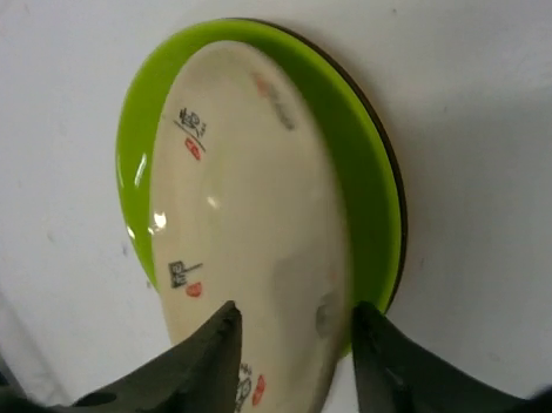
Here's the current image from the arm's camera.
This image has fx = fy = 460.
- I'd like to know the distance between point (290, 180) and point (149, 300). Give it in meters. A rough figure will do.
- Roughly 0.18 m.
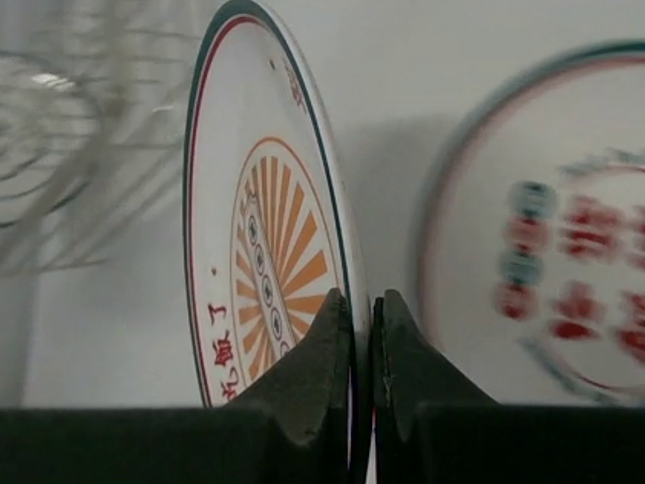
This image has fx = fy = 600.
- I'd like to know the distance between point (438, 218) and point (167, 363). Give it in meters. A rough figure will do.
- Roughly 0.28 m.
